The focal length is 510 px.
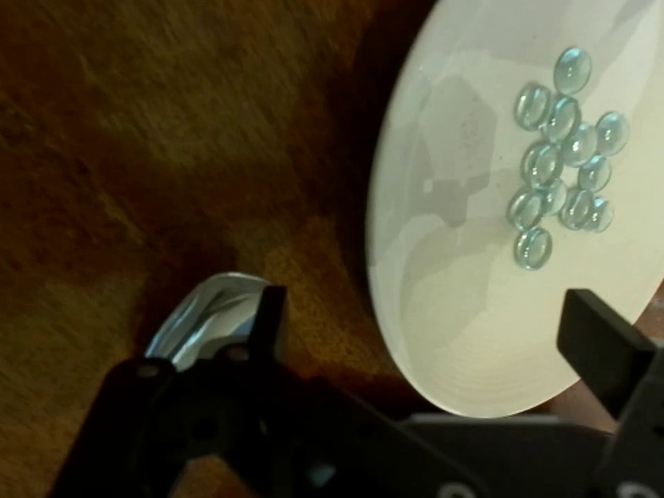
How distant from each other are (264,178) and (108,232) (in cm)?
5.2

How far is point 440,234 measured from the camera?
21.4cm

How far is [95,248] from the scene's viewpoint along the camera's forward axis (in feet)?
0.489

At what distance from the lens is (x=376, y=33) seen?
17.7 centimetres

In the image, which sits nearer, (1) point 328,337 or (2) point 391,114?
(2) point 391,114

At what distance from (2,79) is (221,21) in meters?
0.060

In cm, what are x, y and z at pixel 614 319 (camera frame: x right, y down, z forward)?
(7.5, 1.9, 13.6)

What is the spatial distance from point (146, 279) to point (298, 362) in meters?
0.072

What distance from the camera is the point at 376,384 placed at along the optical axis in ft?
0.760

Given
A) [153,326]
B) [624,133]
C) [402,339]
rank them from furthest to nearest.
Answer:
1. [624,133]
2. [402,339]
3. [153,326]

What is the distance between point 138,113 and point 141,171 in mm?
17

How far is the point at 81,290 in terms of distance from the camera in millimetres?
150

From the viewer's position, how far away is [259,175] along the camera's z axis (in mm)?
170

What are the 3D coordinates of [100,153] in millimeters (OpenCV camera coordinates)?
(-65, -27, 142)

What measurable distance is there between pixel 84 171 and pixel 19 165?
0.052 feet

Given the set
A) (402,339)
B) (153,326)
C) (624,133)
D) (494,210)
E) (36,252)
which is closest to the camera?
(36,252)

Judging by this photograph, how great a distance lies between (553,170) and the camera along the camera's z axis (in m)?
0.232

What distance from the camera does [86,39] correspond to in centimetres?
13.2

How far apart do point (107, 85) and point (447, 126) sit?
0.121 m

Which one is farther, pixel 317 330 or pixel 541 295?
pixel 541 295

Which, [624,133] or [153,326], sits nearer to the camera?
[153,326]

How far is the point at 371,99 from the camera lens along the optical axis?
0.604 feet

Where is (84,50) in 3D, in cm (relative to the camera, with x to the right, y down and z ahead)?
(-6.5, -5.2, 13.3)
